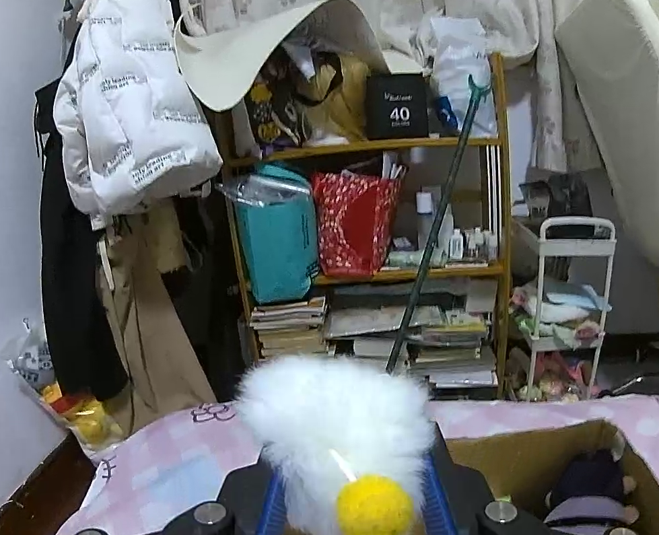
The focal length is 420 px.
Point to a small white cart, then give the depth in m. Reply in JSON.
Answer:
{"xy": [569, 300], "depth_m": 0.894}

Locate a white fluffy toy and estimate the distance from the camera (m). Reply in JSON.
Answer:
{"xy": [337, 424], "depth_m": 0.087}

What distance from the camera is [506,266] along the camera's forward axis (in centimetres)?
98.3

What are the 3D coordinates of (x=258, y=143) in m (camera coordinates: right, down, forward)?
(-0.173, -0.308, 0.980)

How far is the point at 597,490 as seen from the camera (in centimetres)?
19.5

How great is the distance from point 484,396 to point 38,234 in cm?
135.9

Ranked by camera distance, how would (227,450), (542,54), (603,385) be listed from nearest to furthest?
(227,450), (542,54), (603,385)

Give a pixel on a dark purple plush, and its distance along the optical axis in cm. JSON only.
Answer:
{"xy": [590, 485], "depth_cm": 20.2}

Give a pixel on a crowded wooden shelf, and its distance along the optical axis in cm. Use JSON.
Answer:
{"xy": [461, 272], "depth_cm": 100.5}

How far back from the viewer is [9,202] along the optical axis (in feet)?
2.860

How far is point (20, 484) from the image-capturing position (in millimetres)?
805

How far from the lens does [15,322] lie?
873 mm

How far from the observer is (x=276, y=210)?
944 millimetres

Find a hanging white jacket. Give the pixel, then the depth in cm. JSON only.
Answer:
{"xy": [132, 105], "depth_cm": 67.1}

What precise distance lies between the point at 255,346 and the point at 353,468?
40.95 inches

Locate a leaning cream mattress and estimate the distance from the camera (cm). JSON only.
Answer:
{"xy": [657, 118], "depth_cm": 58.7}

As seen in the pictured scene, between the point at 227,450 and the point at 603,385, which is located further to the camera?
the point at 603,385

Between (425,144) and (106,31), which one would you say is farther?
(425,144)

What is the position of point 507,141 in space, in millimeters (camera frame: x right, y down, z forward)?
(410, -310, 890)

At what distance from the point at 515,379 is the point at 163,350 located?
3.148 ft

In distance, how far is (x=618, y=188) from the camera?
2.950ft

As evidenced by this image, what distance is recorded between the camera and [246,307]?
1.065 metres

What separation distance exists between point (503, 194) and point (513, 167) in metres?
0.303
